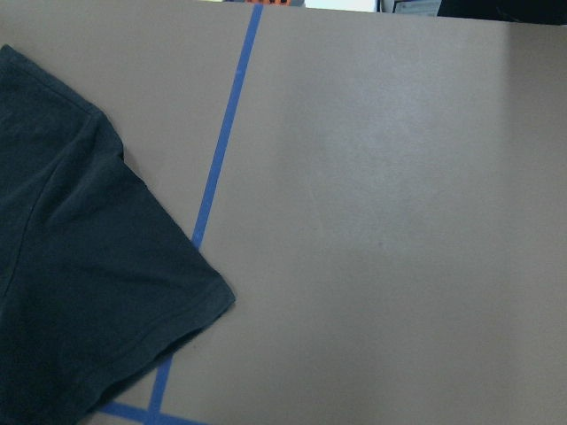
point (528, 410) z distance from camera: 0.294 m
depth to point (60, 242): 0.370 m
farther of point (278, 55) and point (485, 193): Point (278, 55)
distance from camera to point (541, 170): 0.346 m
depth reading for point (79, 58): 0.435 m
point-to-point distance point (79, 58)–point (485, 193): 0.424 m
